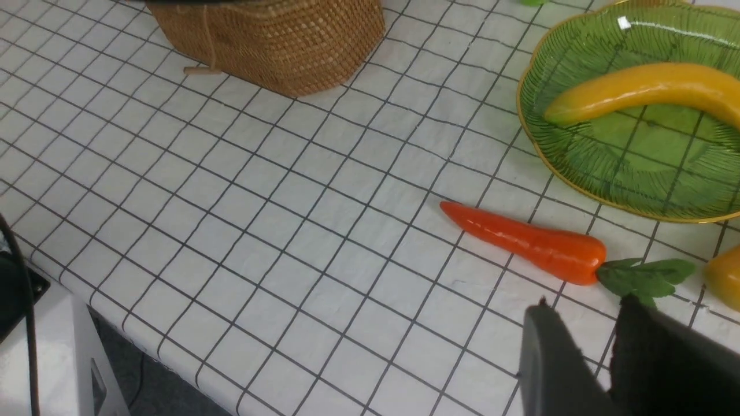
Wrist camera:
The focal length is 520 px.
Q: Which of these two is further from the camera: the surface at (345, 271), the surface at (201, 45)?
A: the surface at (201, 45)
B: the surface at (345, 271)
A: A
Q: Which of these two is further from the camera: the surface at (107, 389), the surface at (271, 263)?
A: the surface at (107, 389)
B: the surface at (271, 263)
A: A
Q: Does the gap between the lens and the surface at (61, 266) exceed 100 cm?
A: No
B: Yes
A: A
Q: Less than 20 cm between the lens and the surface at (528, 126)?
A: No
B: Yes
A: A
